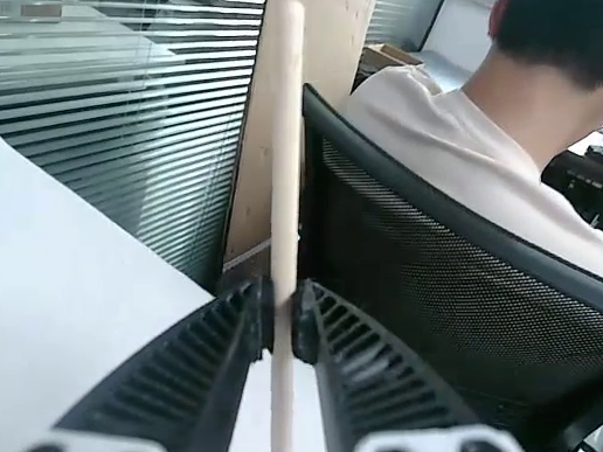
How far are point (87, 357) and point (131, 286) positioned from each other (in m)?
0.092

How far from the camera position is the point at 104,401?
0.296ft

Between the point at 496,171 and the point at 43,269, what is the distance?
1.443 ft

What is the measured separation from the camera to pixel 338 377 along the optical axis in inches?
3.85

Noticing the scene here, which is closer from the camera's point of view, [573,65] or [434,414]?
[434,414]

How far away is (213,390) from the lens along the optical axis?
0.312 ft

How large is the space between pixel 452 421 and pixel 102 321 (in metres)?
0.438

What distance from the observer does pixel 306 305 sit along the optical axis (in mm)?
120

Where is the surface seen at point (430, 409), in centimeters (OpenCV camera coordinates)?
(2.1, 3.0, 9.0)

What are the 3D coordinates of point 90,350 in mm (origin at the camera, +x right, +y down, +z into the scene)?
(-176, 104, 446)

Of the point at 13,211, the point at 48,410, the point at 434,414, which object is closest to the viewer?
the point at 434,414

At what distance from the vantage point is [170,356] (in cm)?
10.2

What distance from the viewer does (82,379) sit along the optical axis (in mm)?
425

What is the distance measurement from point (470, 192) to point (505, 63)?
142 millimetres

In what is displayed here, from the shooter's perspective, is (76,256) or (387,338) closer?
(387,338)

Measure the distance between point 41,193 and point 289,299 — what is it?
1.754 feet

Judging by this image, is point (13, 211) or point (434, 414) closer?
point (434, 414)

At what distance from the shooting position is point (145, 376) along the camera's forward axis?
9.6 centimetres

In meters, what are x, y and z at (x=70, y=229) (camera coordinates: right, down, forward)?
(-0.243, 0.004, 0.554)

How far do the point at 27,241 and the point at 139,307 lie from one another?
13.6 cm

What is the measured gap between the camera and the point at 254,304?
0.124m

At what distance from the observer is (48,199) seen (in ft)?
1.906

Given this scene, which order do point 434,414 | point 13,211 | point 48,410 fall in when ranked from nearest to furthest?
point 434,414, point 48,410, point 13,211
